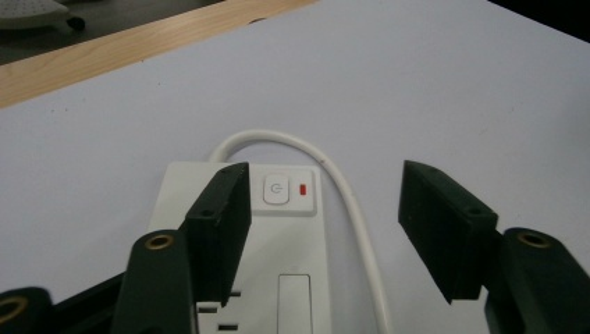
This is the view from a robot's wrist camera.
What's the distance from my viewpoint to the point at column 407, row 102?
about 9.8 inches

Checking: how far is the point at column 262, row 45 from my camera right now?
about 11.2 inches

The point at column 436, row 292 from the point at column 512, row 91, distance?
about 8.3 inches

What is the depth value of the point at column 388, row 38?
about 12.2 inches

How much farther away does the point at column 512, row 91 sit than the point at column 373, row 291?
about 4.9 inches

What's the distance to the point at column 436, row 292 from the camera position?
about 6.2 inches

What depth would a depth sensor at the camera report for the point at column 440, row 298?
about 6.1 inches

